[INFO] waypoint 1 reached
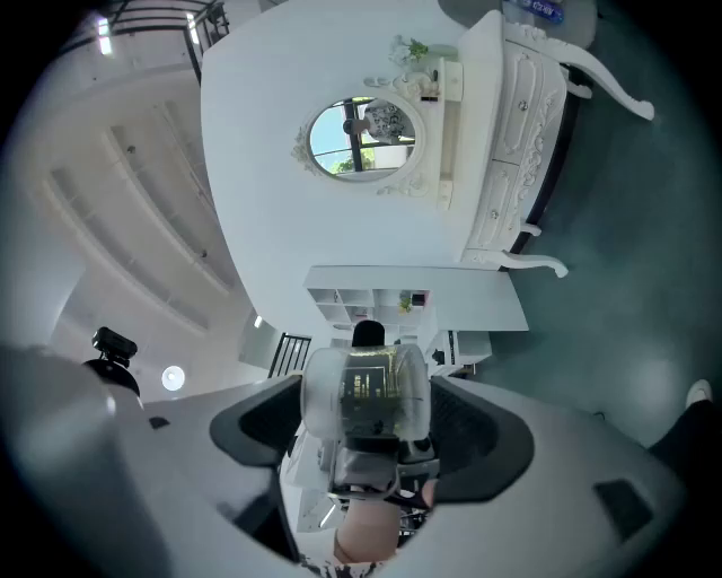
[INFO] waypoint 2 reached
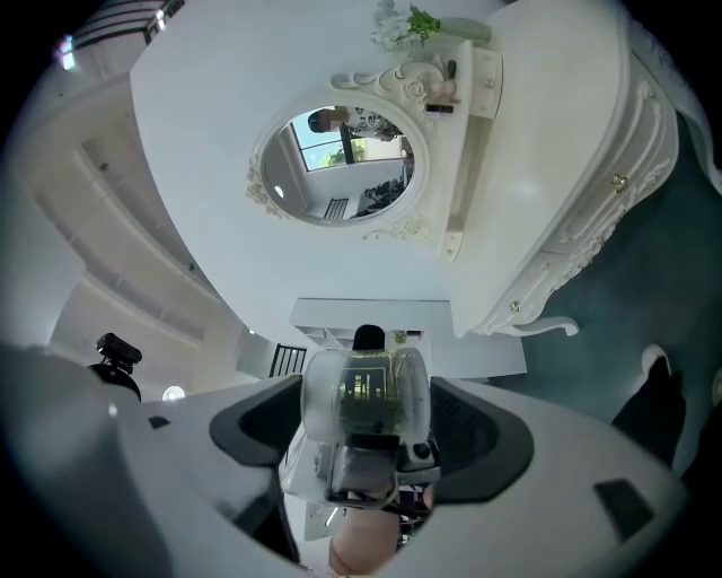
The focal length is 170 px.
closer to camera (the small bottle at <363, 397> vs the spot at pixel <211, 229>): the small bottle at <363, 397>
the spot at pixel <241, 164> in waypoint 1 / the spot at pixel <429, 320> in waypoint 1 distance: 186cm
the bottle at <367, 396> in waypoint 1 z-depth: 9cm
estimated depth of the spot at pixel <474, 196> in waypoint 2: 45cm
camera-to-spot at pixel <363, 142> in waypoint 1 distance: 76cm
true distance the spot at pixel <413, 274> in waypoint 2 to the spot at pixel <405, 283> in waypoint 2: 11cm
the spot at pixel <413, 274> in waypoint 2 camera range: 103cm
